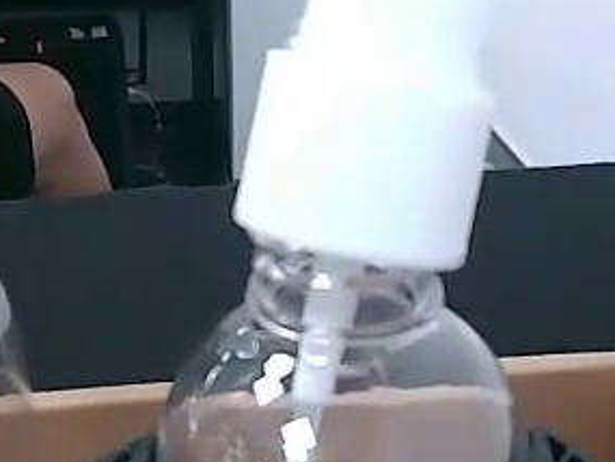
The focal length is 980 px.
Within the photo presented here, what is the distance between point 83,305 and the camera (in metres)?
0.313

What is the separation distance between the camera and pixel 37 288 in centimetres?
32.0

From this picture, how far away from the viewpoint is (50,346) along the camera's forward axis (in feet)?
0.973

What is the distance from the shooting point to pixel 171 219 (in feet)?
1.156

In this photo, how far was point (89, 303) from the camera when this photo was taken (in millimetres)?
314

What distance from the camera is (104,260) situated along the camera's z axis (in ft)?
1.091

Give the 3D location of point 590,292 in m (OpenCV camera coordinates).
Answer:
(0.087, 0.019, 0.301)

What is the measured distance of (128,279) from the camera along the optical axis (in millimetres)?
324

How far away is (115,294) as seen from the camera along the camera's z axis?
1.042ft

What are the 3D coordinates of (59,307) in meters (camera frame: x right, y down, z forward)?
(-0.079, 0.024, 0.312)

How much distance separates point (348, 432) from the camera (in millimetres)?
109
